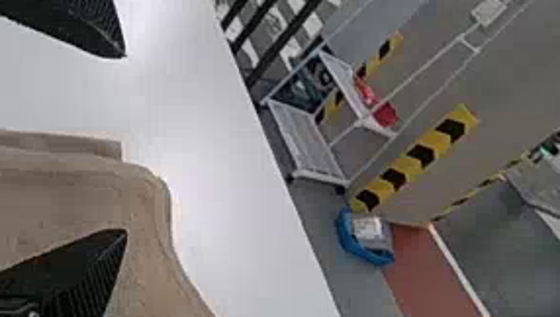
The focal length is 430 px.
Which is farther out, point (134,44) or point (308,286)?

It's point (134,44).

How far back from the lens is point (541,169) (feet)?

Somewhere near 18.7 feet.

depth of point (298,184)
Give it in feet.

About 7.1 feet from the camera.

Could you estimate how far point (519,192) is from the camera (feet)?

Its depth is about 19.2 feet.

please estimate depth for point (421,196)
Give it in feet.

It's about 8.0 feet away.

Tell me if point (94,128) is beyond 0.5 feet from the camera. (yes/no)

yes

Measure point (541,169) to point (134,44), straight line. Give it in feet.

Straight line: 20.9 feet.

